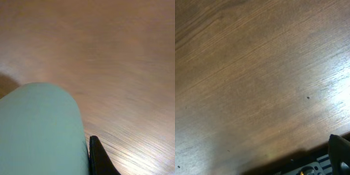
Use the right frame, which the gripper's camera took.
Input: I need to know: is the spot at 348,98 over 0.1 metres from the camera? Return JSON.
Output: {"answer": true}
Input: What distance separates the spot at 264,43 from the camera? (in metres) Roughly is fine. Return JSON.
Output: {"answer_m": 0.27}
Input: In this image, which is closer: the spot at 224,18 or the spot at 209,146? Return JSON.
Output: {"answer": "spot at 224,18"}
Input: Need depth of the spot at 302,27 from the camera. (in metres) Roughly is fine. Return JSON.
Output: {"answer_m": 0.27}
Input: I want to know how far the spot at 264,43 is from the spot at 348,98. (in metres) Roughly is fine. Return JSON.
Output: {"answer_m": 0.19}
